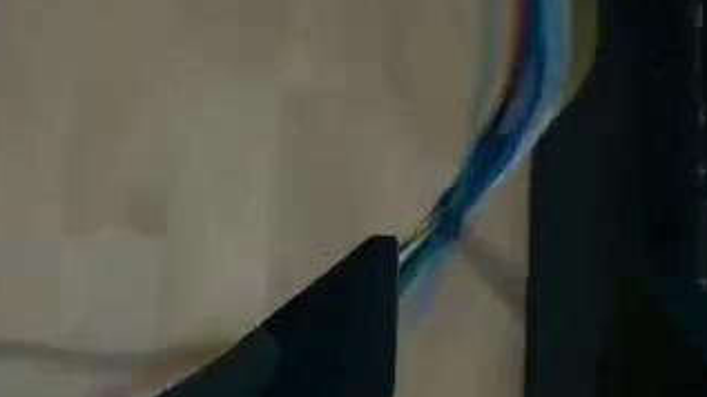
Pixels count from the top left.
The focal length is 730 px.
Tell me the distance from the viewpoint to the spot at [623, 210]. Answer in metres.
0.310 metres
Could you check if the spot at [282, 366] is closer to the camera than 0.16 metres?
Yes
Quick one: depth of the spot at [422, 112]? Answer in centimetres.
32.0 centimetres
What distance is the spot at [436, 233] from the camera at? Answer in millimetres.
312 millimetres
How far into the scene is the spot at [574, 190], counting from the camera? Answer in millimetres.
312 millimetres
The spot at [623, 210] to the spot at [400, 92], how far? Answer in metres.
0.111 metres
